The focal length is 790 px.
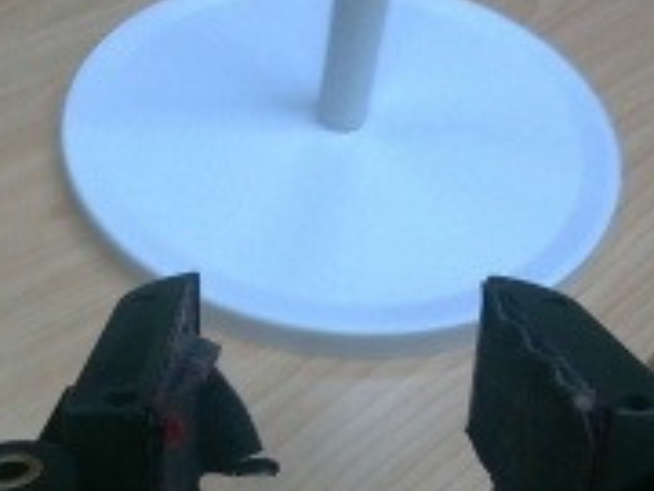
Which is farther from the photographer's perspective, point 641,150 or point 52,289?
point 641,150

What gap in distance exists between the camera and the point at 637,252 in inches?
11.52

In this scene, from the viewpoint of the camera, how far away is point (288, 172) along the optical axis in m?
0.289

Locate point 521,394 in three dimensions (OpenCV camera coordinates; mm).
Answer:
(22, 17, 91)

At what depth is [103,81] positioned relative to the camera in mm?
310

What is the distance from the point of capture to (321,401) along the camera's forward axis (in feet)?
0.773

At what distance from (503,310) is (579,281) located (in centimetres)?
19.2

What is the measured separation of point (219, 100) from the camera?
1.023ft

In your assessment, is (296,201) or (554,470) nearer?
(554,470)

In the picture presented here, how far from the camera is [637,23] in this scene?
0.397m

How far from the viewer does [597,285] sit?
11.01 inches

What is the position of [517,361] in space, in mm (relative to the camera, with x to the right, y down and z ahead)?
(22, 14, 93)

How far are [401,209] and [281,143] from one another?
52 millimetres

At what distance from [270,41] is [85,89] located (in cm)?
8.2

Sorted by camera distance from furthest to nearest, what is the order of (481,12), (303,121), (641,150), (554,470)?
1. (481,12)
2. (641,150)
3. (303,121)
4. (554,470)

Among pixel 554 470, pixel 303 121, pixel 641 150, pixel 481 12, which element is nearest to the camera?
pixel 554 470

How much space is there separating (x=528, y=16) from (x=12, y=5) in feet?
0.790

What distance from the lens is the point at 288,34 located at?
0.347 metres

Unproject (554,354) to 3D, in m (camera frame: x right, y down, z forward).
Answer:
(0.024, 0.012, 0.087)

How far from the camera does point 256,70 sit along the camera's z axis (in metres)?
0.327

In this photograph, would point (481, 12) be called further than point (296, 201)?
Yes

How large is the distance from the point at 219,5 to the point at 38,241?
146 mm

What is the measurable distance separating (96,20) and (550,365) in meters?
0.322
